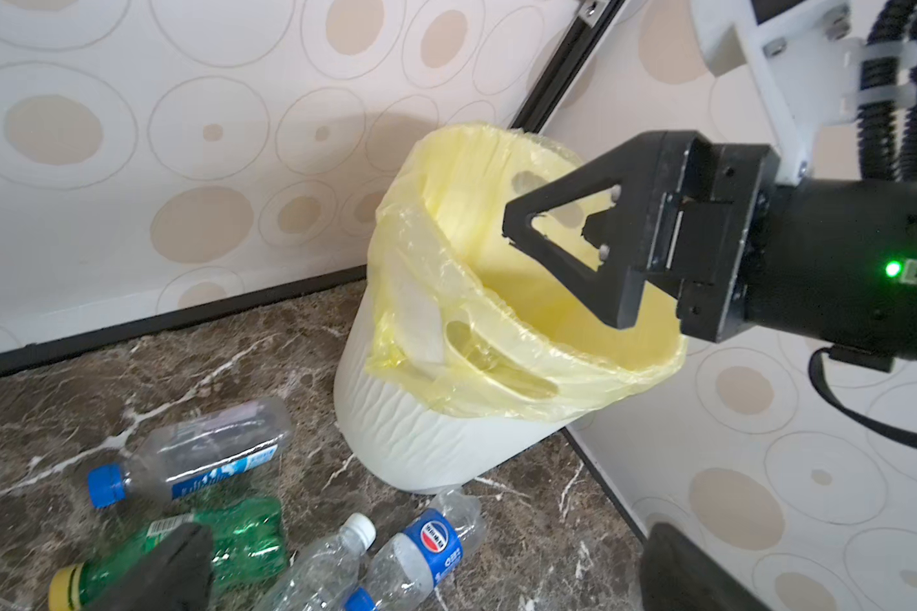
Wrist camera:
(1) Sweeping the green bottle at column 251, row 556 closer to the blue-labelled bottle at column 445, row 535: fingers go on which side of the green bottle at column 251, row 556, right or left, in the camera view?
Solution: left
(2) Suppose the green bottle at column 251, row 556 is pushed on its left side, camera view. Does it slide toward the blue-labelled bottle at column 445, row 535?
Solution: yes
